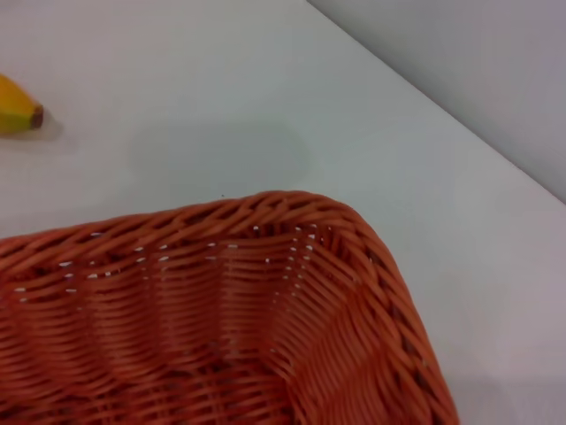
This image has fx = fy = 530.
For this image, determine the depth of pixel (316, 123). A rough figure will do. 36 cm
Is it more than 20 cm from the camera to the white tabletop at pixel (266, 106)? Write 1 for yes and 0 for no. 1
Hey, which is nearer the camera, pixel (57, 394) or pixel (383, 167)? Pixel (57, 394)
